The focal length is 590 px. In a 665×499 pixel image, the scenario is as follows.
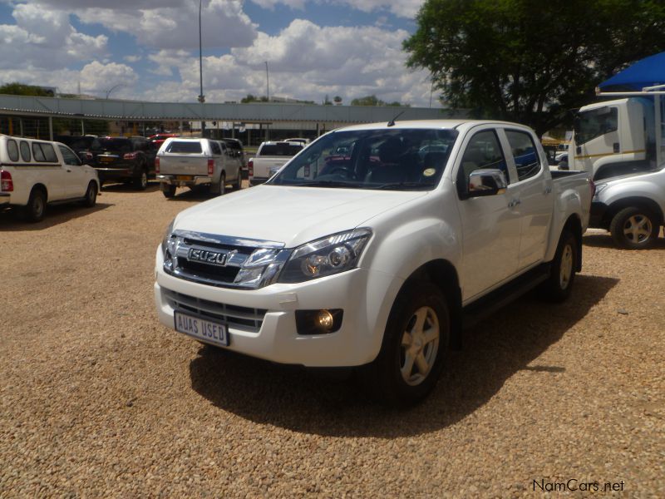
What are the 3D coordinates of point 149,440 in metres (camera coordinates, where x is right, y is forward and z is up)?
(-1.05, 3.36, -1.09)

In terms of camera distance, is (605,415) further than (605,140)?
No

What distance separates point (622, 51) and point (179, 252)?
28.7 m

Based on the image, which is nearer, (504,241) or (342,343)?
(342,343)

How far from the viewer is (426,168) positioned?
4242 millimetres

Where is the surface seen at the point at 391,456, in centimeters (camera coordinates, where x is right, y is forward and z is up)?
(32, 320, -112)

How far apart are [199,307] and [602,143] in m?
10.9

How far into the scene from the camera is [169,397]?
12.8ft

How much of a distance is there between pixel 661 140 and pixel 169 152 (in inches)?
506

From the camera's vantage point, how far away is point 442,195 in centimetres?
395

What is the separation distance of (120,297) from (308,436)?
12.0ft

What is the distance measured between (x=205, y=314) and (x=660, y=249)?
331 inches

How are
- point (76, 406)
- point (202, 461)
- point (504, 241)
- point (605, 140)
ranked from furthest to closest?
point (605, 140) → point (504, 241) → point (76, 406) → point (202, 461)

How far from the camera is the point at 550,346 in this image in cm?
487

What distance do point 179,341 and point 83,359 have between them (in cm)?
74

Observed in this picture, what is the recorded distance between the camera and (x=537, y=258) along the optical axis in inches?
211

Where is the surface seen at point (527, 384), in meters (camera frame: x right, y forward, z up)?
(1.36, 4.09, -0.94)

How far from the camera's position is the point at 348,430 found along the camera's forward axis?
3477 millimetres

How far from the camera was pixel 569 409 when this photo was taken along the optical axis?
3.70m

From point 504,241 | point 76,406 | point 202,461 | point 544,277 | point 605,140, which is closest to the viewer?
point 202,461

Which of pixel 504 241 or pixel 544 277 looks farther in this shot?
pixel 544 277

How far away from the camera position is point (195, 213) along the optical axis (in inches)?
157

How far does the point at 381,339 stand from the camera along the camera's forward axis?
330cm
